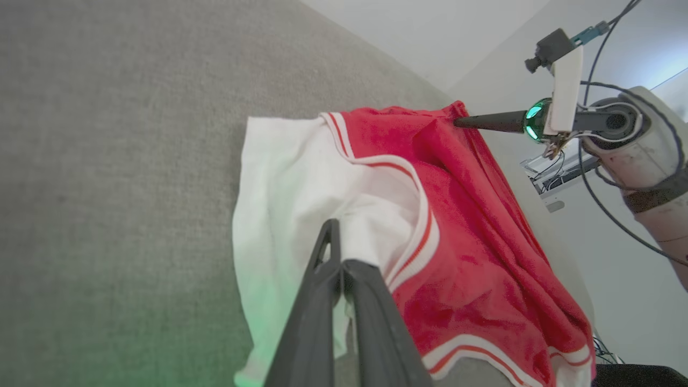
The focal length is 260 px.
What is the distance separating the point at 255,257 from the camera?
11.6 cm

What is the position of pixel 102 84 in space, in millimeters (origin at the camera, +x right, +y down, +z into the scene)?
(-107, -45, 116)

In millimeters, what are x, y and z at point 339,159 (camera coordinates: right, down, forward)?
(-1, -14, 146)

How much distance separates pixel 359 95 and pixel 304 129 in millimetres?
99

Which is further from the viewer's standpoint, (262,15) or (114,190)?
(262,15)

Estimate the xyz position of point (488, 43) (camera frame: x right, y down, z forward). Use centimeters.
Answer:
(37.1, -36.0, 66.7)

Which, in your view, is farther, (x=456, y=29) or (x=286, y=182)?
(x=456, y=29)

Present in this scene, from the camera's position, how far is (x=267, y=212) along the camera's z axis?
4.86 inches

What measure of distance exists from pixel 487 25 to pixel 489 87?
243mm

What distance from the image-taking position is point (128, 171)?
10.6 centimetres

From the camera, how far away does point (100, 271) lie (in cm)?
8.9

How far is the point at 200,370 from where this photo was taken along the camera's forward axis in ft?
0.312

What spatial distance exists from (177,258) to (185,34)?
0.436 ft

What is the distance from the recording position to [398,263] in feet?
0.343

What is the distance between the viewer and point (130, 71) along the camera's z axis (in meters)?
0.126

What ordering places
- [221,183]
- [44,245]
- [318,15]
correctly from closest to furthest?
[44,245] < [221,183] < [318,15]

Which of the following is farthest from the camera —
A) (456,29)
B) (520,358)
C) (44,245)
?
(456,29)

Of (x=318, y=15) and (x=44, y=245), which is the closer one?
(x=44, y=245)

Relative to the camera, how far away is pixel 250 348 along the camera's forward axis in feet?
0.349

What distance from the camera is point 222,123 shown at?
14.0 centimetres

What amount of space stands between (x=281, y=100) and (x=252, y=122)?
4.1 cm

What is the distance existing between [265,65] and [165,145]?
0.094 metres
